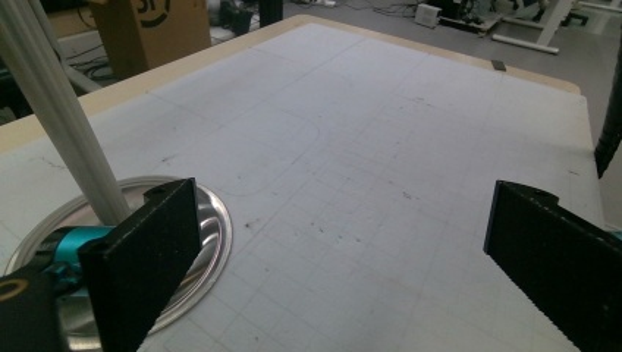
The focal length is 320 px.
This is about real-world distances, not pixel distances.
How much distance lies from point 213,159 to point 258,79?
181 mm

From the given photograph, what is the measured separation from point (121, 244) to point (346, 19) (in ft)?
10.072

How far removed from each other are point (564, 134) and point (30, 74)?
0.517 m

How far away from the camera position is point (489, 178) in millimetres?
326

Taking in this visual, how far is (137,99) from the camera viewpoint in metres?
0.392

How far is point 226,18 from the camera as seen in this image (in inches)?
89.25

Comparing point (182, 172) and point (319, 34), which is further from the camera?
point (319, 34)

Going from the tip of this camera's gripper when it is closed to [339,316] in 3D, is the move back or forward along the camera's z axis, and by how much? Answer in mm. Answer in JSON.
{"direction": "forward", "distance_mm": 95}

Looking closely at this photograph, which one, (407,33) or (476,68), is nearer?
(476,68)

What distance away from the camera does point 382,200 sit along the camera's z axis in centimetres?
29.0

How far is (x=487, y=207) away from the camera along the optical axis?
0.961 ft

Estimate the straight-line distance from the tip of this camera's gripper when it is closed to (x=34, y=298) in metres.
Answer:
0.084

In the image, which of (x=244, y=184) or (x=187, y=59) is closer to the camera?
(x=244, y=184)

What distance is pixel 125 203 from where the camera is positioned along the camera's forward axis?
0.212m

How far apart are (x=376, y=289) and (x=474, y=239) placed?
0.102m

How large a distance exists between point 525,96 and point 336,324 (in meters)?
0.464

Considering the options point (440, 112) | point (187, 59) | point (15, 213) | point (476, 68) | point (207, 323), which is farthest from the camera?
point (476, 68)

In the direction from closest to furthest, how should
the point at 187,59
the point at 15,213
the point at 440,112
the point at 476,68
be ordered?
the point at 15,213 → the point at 440,112 → the point at 187,59 → the point at 476,68

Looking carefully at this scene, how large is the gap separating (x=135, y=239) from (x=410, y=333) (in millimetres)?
190

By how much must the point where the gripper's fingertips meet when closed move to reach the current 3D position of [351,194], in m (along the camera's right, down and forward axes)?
(0.027, 0.009, 0.179)

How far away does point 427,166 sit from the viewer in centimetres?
33.2

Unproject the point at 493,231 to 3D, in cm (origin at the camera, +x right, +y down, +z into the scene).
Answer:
(5.2, 1.6, 9.1)

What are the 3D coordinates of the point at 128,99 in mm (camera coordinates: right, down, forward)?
(-226, -95, 391)

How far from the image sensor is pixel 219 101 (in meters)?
0.399

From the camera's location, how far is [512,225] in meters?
0.084

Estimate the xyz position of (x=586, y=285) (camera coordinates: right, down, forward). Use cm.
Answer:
(5.5, 2.2, 6.3)

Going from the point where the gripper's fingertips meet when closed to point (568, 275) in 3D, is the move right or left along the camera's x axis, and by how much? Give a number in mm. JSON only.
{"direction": "right", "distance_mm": 45}
